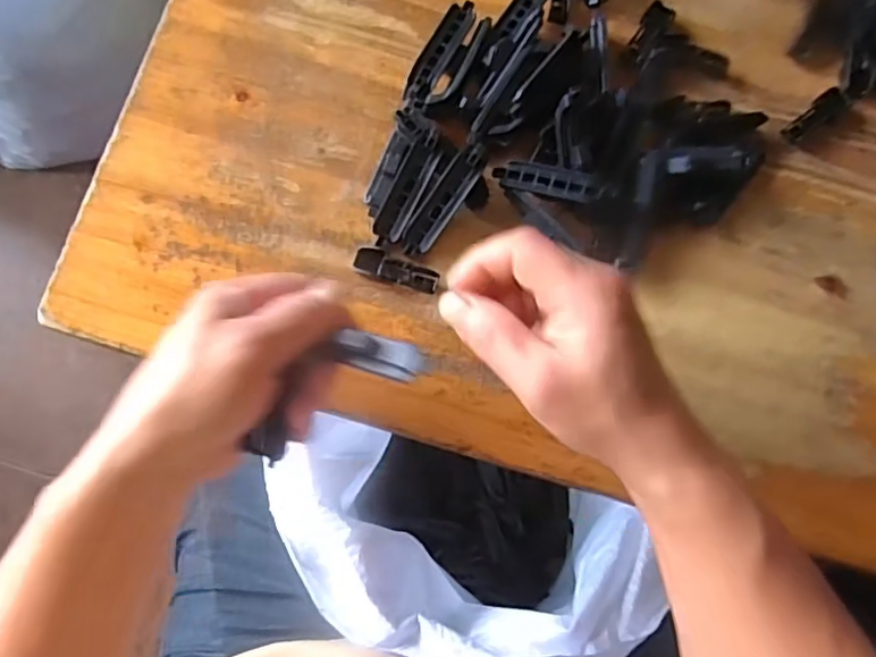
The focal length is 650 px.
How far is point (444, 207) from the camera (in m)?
0.379
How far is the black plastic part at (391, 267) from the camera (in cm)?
38.9
